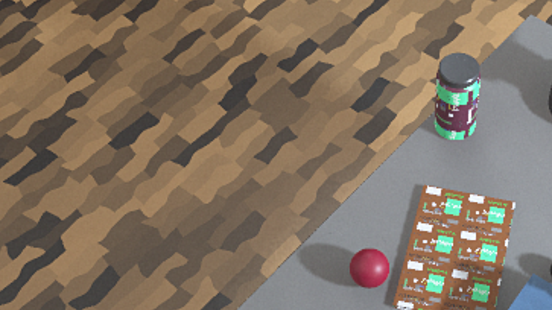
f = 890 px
> How far from the camera would you say point x=134, y=166 is? Tell me briefly.
The distance from the camera to point x=134, y=166 is 232cm.
> What's the camera depth reading for point x=347, y=240? Tell me briefly.
The distance from the camera to point x=347, y=240 is 131cm.
> Roughly how far is point x=481, y=243 from point x=365, y=164 in the actual scene? Tell me briefly.
Measured point to point, point x=481, y=243 and point x=365, y=164 are 98cm apart.
> What is the distance between the camera and point x=463, y=218? Tell me briefly.
The distance between the lens and point x=463, y=218 is 130cm.
> Which would the camera see as farther away: point x=447, y=94 or point x=365, y=164? Tell me briefly.
Between point x=447, y=94 and point x=365, y=164, the greater distance from the camera belongs to point x=365, y=164.
> Would you say point x=426, y=249 lies more than 300cm from where the camera is? Yes or no?
no
> Give me the range from the camera to point x=481, y=243. Tell me briefly.
In camera coordinates, point x=481, y=243 has a depth of 127cm.
